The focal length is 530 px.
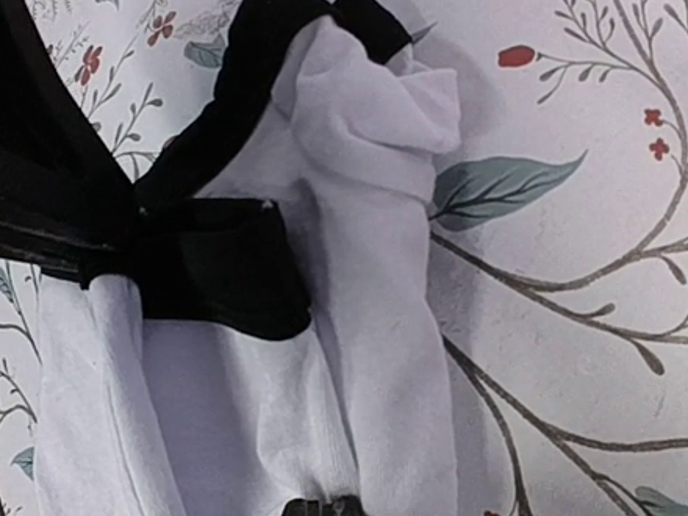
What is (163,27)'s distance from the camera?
17.1cm

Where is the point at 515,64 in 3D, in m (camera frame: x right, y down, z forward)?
(0.037, -0.041, 0.105)

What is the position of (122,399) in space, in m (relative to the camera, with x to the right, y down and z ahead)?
(-0.042, 0.027, 0.093)

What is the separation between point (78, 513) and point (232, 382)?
0.180 feet

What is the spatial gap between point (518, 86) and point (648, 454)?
0.249 ft

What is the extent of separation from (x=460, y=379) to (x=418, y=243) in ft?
0.089

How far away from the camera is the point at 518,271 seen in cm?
9.7

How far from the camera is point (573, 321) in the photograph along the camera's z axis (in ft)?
0.296

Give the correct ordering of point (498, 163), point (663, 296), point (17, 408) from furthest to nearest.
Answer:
1. point (17, 408)
2. point (498, 163)
3. point (663, 296)

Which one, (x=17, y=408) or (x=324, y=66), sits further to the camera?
(x=17, y=408)

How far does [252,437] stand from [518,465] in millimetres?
52

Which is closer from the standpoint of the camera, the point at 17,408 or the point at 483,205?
the point at 483,205

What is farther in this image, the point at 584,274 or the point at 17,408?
the point at 17,408

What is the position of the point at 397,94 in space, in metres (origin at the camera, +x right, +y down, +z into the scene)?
(0.010, -0.030, 0.094)

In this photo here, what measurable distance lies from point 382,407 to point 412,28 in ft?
0.283

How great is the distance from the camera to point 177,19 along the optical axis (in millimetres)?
167

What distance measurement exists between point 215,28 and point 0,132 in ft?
0.269

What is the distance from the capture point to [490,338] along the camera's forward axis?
0.318ft

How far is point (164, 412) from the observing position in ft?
0.340

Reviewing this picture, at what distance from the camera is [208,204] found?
0.101 meters

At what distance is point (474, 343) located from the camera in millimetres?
98

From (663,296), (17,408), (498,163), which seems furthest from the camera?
(17,408)

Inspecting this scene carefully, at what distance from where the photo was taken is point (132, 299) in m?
0.098
